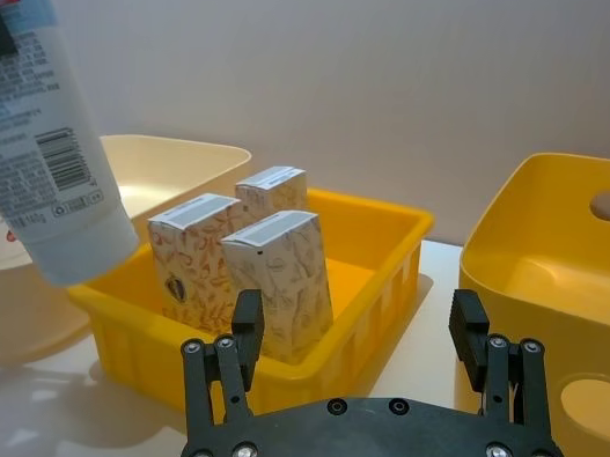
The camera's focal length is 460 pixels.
which is deeper the spot at (23, 13) or the spot at (276, 300)
=> The spot at (276, 300)
closer to camera: the spot at (403, 211) or the spot at (23, 7)?
=> The spot at (23, 7)
Depth reading at the spot at (56, 450)?
=> 27.3 cm
What depth would a depth sensor at the camera report for the spot at (17, 381)?
=> 32.2 cm
What is the distance between the camera and the spot at (580, 308)?
=> 39.6 cm
Using depth, how far is the spot at (23, 7) from the spot at (17, 381)?
=> 25.1 cm
Tell me the distance between the spot at (276, 300) and the spot at (580, 308).
=> 29.0 cm
